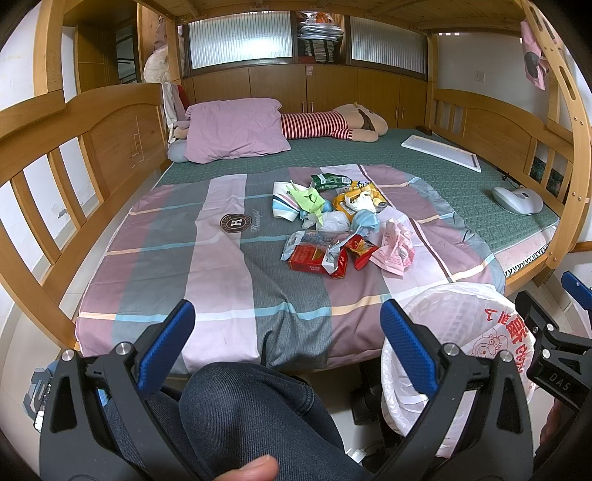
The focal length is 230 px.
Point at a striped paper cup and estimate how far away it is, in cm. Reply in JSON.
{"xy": [283, 202], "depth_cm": 53.1}
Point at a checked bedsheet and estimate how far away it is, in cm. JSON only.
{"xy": [222, 266], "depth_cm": 44.2}
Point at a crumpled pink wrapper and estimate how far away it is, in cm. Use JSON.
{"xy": [394, 248], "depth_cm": 40.4}
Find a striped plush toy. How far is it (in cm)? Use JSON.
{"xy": [333, 124], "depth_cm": 116.7}
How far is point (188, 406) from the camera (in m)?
0.15
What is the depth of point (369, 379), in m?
0.48
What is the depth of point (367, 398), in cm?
44.9
